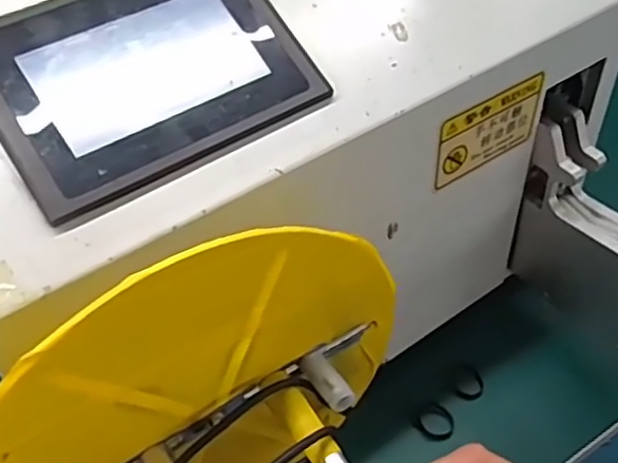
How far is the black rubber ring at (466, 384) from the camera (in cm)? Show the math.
Endpoints: (468, 364), (468, 400)
True size ~ 2.7 cm
Size in the image = 400 - 364 = 36 px
Focal length ~ 660 px
Depth = focal length * true size / size in the image = 660 * 2.7 / 36 = 49.5 cm
